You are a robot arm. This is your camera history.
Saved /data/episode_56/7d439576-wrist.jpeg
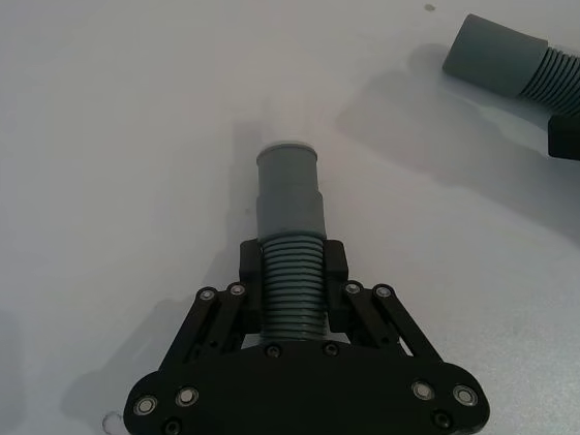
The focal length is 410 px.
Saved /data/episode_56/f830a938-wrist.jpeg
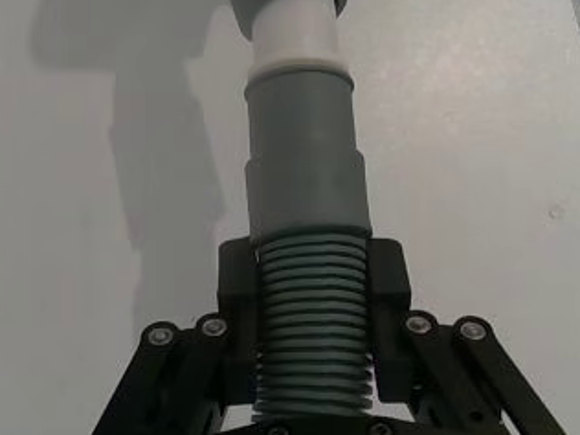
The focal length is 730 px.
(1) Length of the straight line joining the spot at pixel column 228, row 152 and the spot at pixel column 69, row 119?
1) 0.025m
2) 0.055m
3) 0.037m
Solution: 2)
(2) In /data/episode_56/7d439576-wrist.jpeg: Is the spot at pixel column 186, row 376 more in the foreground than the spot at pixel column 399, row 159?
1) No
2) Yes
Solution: 2)
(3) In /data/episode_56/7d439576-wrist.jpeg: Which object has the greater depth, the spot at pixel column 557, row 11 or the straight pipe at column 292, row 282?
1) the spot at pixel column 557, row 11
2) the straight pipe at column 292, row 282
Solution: 1)
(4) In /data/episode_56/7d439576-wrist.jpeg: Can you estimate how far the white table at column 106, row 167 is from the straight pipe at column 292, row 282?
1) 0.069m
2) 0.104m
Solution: 2)
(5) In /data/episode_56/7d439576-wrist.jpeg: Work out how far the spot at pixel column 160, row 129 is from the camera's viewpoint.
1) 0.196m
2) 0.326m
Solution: 1)
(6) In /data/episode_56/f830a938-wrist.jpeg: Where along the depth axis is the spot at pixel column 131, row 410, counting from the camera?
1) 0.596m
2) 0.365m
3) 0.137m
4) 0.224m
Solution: 3)
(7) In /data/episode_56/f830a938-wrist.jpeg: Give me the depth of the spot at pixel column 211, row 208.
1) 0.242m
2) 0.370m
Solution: 1)
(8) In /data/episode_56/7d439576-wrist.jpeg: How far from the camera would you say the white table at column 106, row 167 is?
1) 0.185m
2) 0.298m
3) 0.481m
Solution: 1)
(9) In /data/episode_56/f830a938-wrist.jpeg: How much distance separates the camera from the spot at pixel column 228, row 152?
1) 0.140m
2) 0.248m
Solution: 2)
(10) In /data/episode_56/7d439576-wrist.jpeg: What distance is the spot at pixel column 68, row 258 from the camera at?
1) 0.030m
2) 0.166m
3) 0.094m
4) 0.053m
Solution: 2)
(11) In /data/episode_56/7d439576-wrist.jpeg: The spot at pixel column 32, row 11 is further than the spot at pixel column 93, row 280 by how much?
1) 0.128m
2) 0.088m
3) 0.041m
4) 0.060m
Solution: 4)
